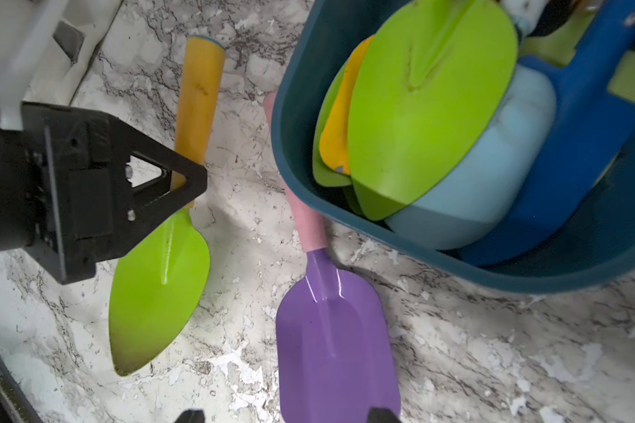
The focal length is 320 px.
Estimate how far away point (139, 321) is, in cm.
21.5
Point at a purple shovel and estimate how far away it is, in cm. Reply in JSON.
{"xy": [336, 363], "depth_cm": 19.6}
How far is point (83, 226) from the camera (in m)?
0.13
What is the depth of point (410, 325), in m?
0.19
